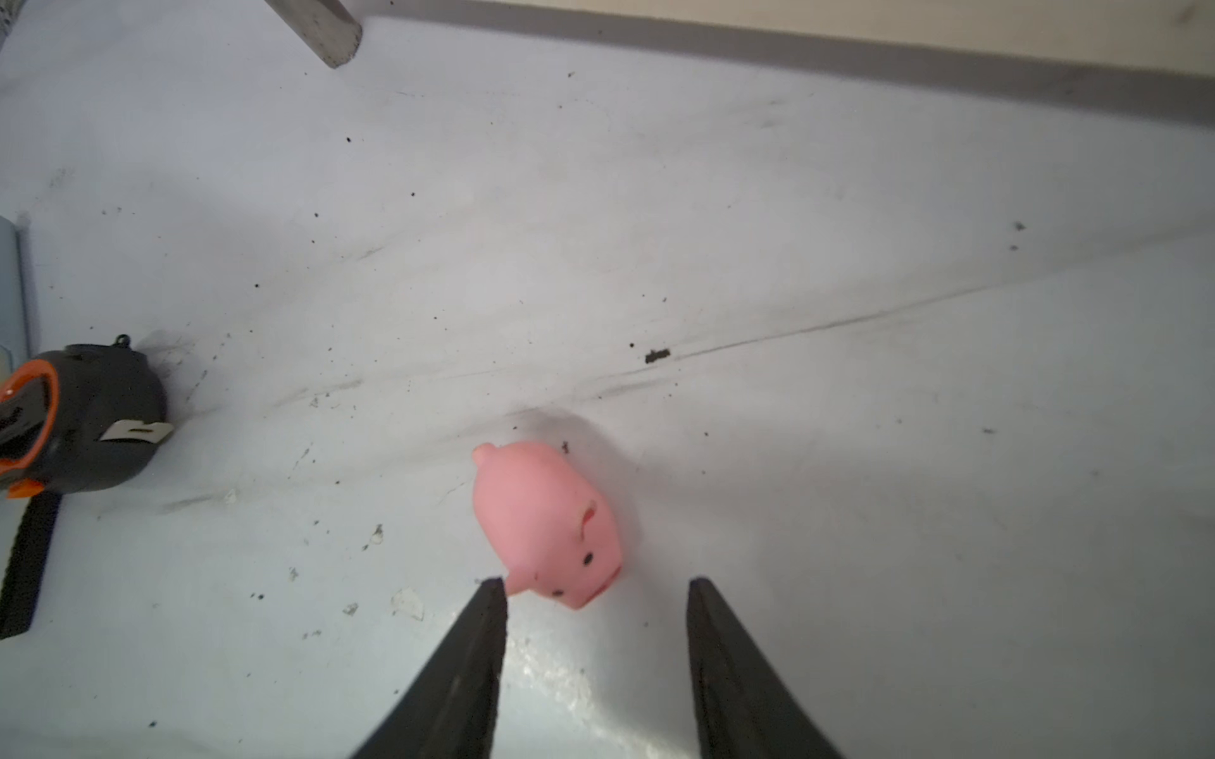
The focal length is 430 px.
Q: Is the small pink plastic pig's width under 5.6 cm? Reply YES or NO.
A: YES
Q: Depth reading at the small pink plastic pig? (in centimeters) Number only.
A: 11.0
